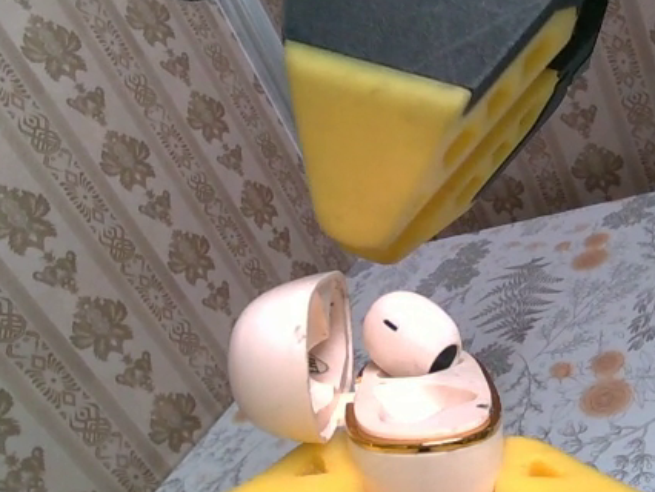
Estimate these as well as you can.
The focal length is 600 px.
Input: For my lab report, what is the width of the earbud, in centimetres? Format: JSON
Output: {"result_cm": 1.4}
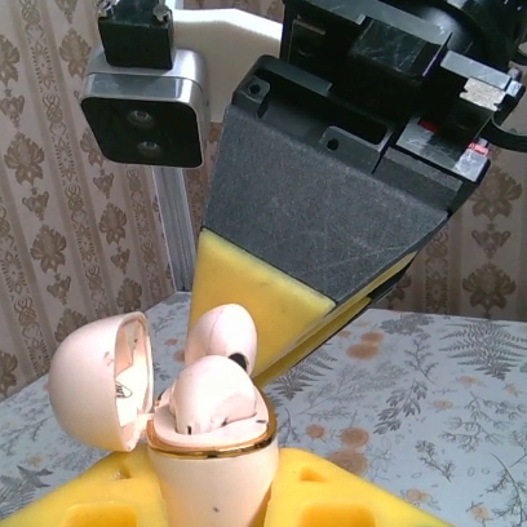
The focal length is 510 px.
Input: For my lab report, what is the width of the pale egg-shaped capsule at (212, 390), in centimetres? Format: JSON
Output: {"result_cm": 1.4}
